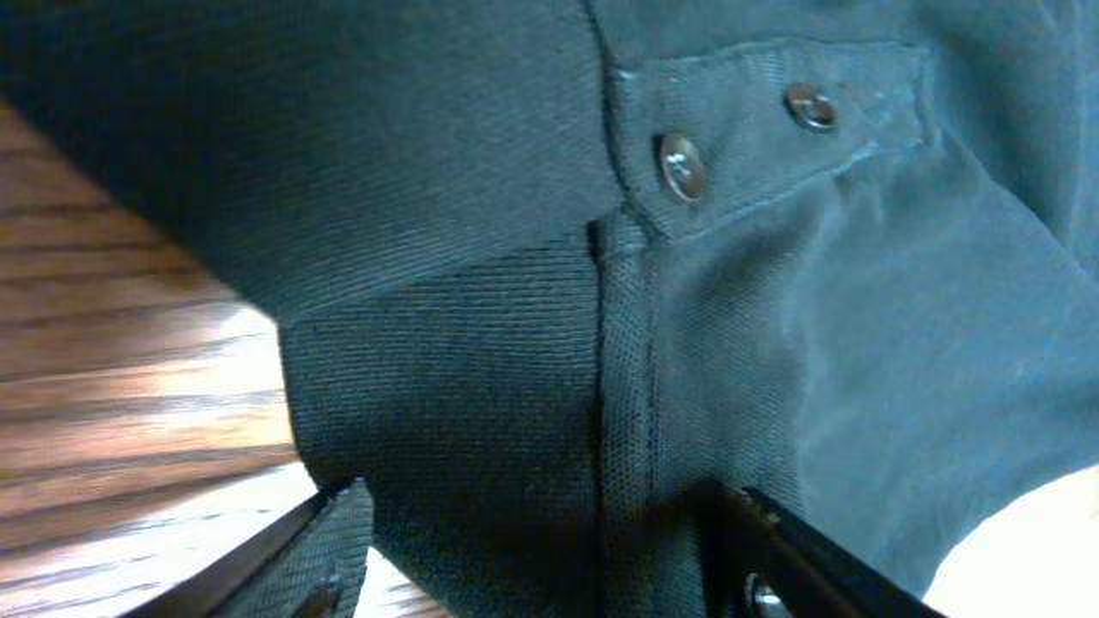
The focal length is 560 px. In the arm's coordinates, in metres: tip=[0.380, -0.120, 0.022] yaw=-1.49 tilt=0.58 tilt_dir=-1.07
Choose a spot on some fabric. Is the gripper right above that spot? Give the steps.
Fabric: at (581, 345)
Where the gripper would land: (531, 493)
Offset right in the image ≈ 0.011 m
Offset up in the image ≈ 0.025 m
Image right, in the arm's axes = (cos(yaw), sin(yaw)) = (cos(-1.49), sin(-1.49)) = (0.081, -0.997)
Image up, in the arm's axes = (-sin(yaw), cos(yaw)) = (0.997, 0.081)
Move = offset right × image right + offset up × image up = 0.011 × (0.081, -0.997) + 0.025 × (0.997, 0.081) = (0.026, -0.009) m
Target = tip + move = (0.380, -0.120) + (0.026, -0.009) = (0.406, -0.129) m
Distance to move = √(0.026² + (-0.009)²) = 0.028 m
Lined up (within 0.02 m)? 0.028 ≥ 0.02, so no
